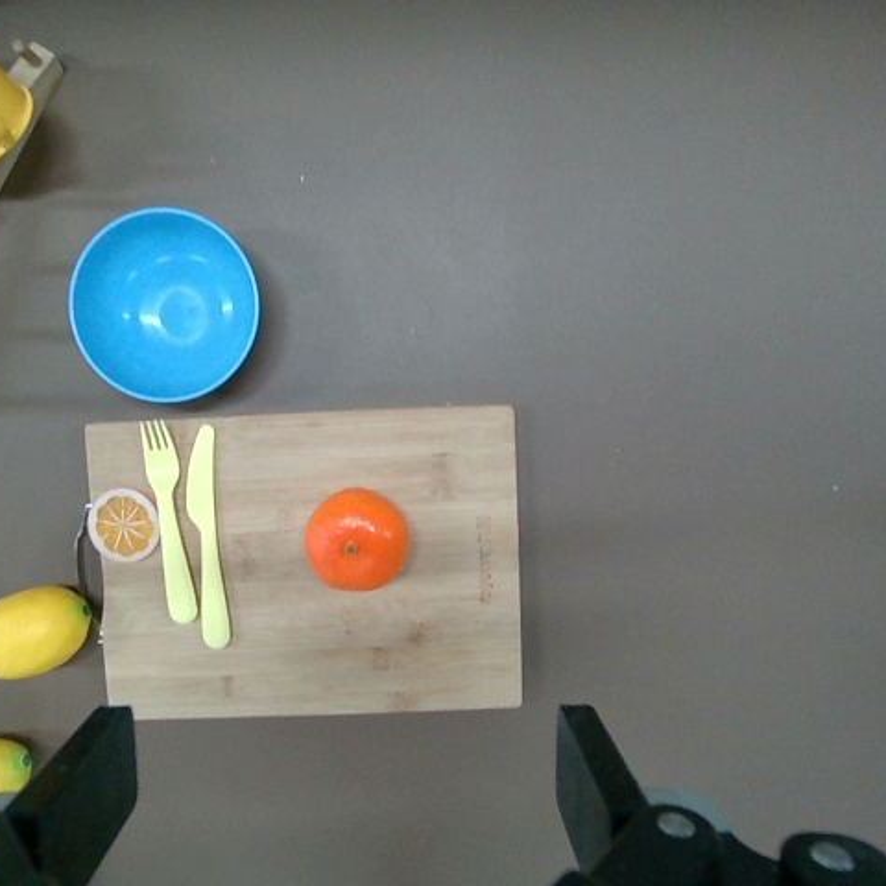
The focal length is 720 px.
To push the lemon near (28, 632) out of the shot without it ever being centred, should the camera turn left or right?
right
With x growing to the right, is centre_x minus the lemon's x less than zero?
no
